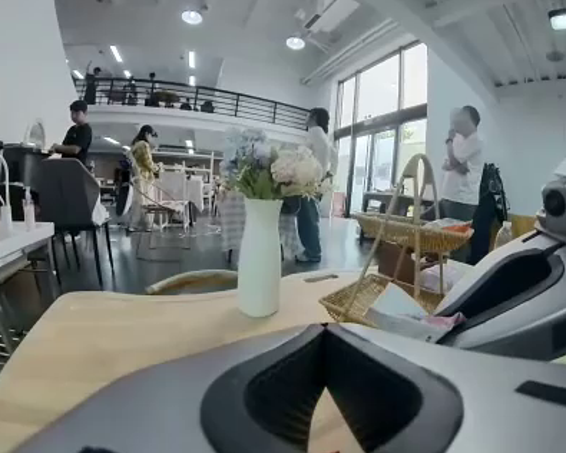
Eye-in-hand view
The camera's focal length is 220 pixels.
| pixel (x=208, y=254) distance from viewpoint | 2.1 metres |
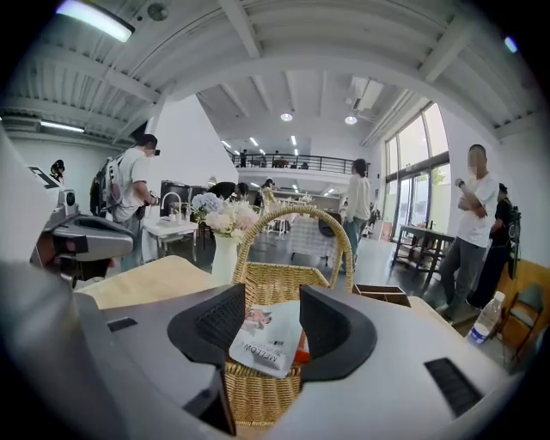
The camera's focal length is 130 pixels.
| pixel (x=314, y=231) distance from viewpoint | 1.7 metres |
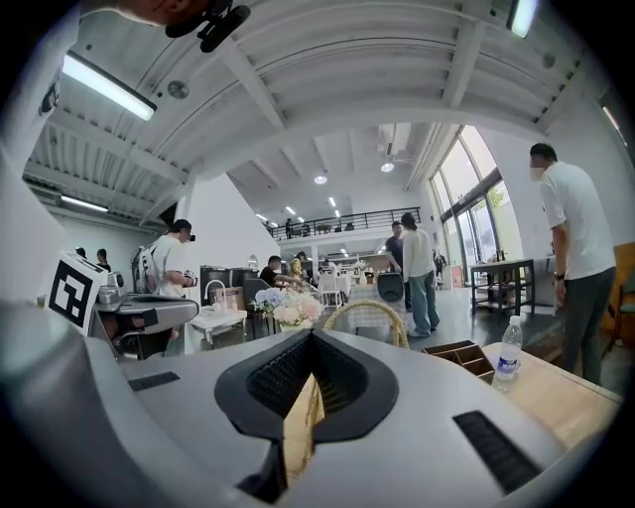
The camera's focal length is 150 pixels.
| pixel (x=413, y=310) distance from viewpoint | 1.5 metres |
